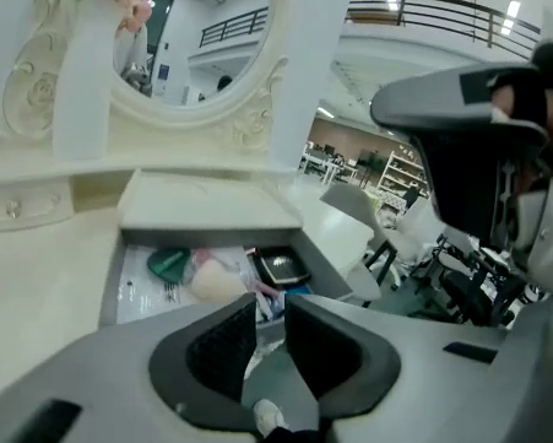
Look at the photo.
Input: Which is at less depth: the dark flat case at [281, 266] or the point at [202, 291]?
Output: It looks like the point at [202, 291] is nearer.
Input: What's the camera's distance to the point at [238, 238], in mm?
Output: 232 mm.
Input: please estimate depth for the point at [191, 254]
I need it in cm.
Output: It's about 20.3 cm away.
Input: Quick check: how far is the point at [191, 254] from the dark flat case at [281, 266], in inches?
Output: Looks like 4.4 in.
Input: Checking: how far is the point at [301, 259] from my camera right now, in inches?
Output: Around 10.4 in.
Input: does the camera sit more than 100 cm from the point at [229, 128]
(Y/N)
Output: N
